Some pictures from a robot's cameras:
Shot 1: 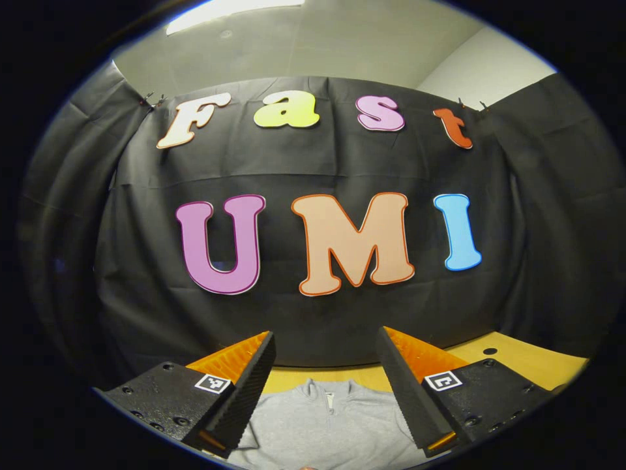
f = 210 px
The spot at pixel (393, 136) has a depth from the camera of 61.4 centimeters.
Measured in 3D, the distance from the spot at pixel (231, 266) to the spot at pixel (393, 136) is 70.7 centimeters.
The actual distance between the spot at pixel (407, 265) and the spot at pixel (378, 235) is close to 13.4 centimeters.
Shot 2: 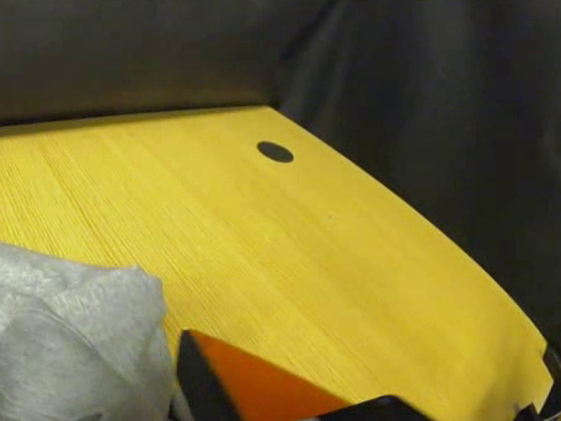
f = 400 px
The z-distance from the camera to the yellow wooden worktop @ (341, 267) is 37.7 centimeters.
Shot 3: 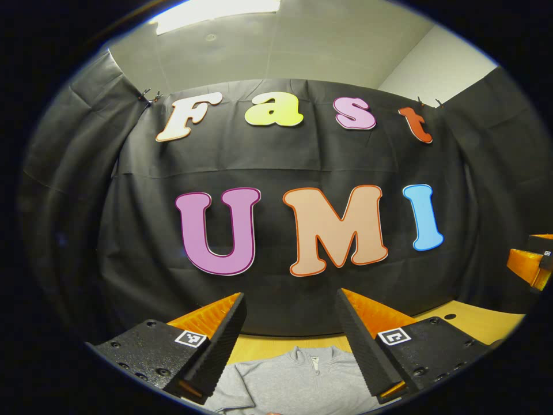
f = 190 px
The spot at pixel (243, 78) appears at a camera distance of 147.7 centimeters.
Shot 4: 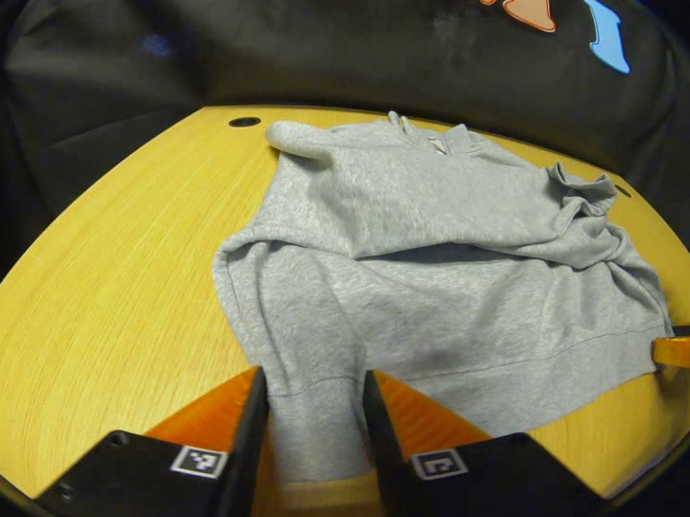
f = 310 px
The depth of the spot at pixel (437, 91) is 47.0 centimeters.
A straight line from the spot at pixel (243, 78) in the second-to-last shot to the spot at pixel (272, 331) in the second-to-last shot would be 228.8 centimeters long.
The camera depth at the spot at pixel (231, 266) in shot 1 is 55.4 centimeters.
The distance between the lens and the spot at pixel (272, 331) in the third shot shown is 50.3 centimeters.
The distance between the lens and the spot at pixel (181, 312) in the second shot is 25.9 centimeters.
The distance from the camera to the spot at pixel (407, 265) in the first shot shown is 55.2 centimeters.
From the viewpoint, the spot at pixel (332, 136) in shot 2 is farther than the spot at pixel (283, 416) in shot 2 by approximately 57.1 centimeters.
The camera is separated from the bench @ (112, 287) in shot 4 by 16.8 centimeters.
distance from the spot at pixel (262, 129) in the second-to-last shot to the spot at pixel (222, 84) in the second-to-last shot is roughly 47.7 centimeters
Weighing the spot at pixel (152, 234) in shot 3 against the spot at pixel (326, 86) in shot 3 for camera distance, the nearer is the spot at pixel (152, 234) in shot 3.
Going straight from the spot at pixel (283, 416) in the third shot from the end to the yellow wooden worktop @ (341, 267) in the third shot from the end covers 28.3 centimeters.
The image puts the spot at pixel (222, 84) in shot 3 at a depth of 73.8 centimeters.
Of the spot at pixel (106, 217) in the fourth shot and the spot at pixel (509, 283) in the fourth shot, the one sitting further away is the spot at pixel (106, 217) in the fourth shot.
